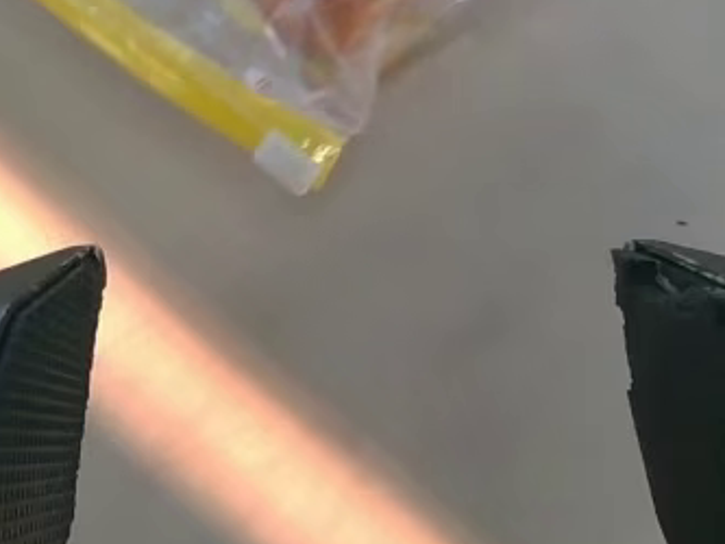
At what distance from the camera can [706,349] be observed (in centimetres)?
8.2

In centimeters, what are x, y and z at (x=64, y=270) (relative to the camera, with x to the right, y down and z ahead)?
(-3.2, 0.0, 8.9)

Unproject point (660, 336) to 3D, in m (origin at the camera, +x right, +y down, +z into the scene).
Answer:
(0.030, 0.006, 0.092)

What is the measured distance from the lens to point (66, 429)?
0.280 ft

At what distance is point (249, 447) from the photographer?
172 millimetres

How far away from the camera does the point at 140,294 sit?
0.180 meters

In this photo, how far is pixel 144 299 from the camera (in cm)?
17.9

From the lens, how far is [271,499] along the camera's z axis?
0.169 meters

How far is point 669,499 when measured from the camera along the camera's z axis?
9.0 cm

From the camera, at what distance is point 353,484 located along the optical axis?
0.572 feet

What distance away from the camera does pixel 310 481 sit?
0.565 ft

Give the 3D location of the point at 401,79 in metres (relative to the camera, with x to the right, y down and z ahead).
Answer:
(0.010, -0.049, 0.216)
